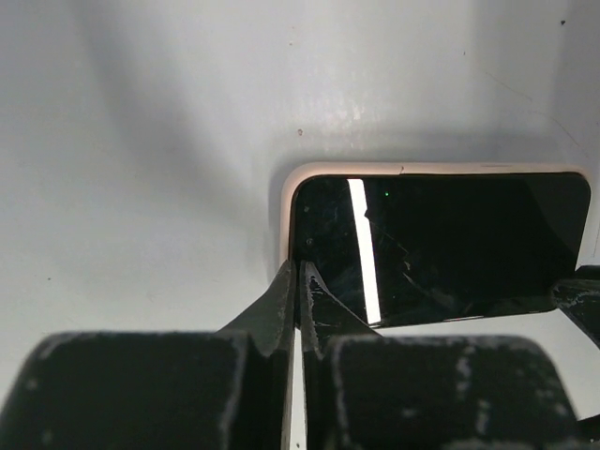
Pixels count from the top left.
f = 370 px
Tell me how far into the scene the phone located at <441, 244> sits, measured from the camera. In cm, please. Around 16.4 cm
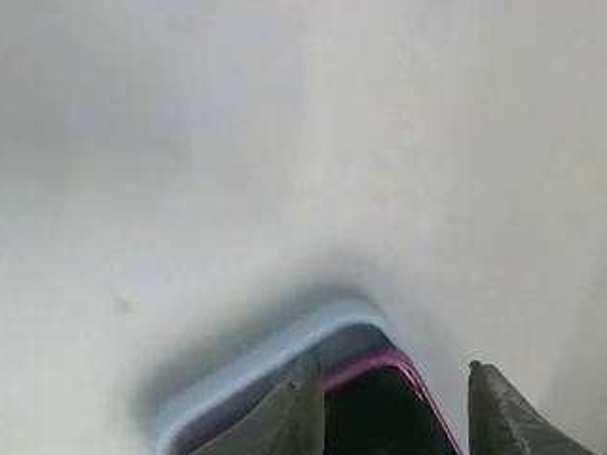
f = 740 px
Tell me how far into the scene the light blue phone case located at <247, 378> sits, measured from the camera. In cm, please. Around 21.3 cm
